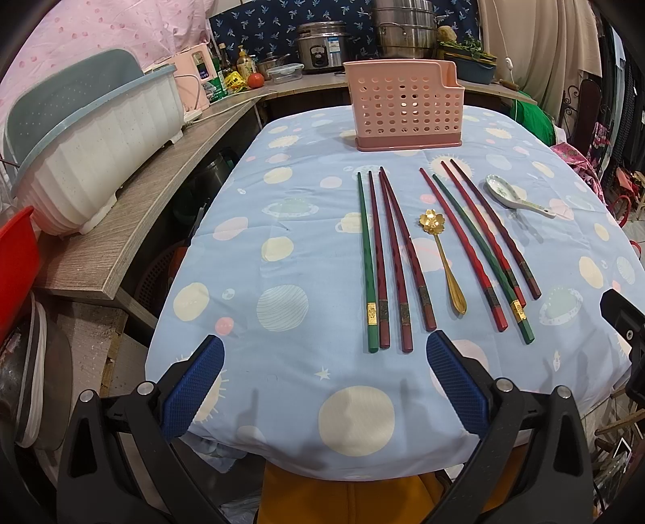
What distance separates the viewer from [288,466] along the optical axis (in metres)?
0.143

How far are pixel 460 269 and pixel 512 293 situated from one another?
0.055 metres

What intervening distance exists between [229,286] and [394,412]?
0.611 feet

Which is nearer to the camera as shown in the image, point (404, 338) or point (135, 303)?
point (404, 338)

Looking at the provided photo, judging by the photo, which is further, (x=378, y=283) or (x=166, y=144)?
(x=166, y=144)

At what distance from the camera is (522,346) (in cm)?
14.3

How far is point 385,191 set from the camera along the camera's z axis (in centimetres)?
28.5

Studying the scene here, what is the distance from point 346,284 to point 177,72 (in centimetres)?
80.0

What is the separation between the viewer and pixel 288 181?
0.338m

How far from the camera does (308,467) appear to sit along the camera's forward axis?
0.133 m

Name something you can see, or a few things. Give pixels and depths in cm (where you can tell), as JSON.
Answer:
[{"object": "pink perforated utensil holder", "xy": [404, 107], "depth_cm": 30.0}, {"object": "white ceramic soup spoon", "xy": [516, 196], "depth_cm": 23.8}, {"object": "wooden counter", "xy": [133, 225], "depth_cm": 23.2}, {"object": "gold flower-bowled spoon", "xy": [441, 258], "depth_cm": 21.3}, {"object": "blue patterned tablecloth", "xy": [282, 282], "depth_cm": 22.8}, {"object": "white dish rack", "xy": [92, 148]}]

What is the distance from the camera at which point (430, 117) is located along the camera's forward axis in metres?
0.308

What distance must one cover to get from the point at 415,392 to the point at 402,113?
1.181ft

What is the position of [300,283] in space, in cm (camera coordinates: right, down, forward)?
(-2.1, 2.0, 22.3)

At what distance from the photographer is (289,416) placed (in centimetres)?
15.0

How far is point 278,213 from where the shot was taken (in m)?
0.295

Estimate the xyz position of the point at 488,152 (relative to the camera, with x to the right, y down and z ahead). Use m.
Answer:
(0.277, -0.182, 0.318)
